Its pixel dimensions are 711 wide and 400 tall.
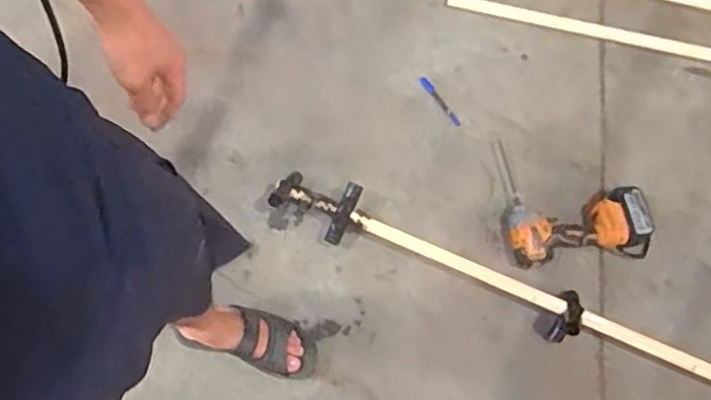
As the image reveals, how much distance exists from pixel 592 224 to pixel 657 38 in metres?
0.493

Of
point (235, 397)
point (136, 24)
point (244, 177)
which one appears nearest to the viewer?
point (136, 24)

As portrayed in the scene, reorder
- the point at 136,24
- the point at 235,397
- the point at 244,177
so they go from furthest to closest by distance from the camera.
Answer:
the point at 244,177, the point at 235,397, the point at 136,24

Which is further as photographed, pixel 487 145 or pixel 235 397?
pixel 487 145

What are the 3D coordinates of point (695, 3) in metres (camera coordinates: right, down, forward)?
(0.757, -0.441, 1.683)

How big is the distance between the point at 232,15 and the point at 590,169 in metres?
0.862

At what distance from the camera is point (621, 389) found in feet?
4.444

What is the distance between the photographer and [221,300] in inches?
51.73

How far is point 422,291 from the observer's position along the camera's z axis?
1.388 metres

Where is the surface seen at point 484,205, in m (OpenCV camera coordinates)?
(0.260, 0.014, 1.453)

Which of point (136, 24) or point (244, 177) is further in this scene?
point (244, 177)

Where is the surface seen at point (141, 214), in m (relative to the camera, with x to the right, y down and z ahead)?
(-0.167, 0.011, 0.508)

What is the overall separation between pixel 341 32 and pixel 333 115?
0.215m

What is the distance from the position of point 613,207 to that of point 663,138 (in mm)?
230

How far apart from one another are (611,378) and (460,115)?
0.611m

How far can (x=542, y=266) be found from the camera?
141.3 centimetres

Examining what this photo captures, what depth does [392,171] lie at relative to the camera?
147.8 centimetres

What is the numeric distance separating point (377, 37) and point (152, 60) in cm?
102.3

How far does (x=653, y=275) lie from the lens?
1.435 m

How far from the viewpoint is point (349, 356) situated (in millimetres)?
1324

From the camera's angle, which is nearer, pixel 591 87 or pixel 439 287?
pixel 439 287

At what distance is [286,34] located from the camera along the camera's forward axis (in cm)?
158.5

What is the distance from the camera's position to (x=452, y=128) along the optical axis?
151.6 centimetres
